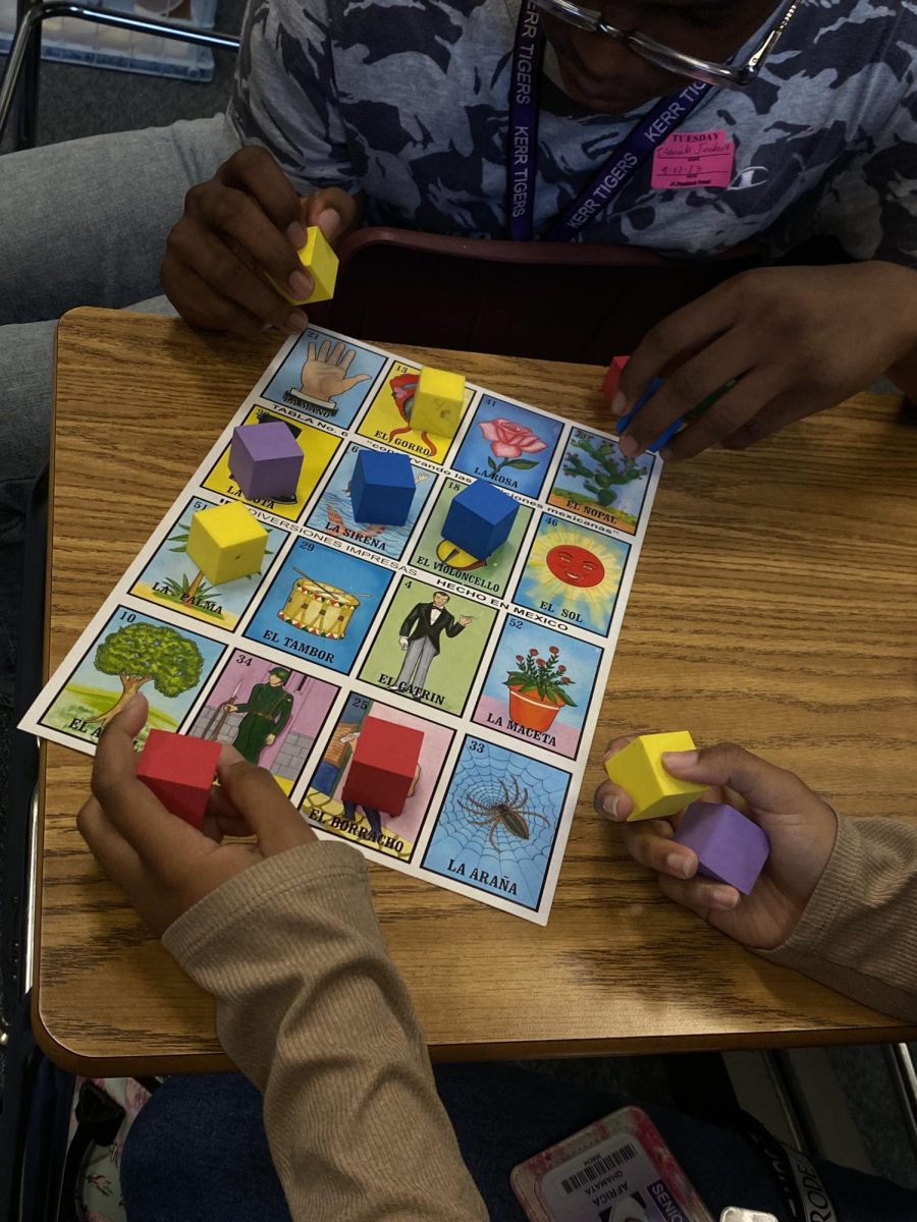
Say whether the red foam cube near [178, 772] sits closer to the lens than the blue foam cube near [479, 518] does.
yes
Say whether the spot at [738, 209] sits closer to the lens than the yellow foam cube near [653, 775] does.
no
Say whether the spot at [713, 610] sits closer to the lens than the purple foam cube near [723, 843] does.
no
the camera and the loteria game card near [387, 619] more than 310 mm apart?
yes
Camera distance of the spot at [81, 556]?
61 cm
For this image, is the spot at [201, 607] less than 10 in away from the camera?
no
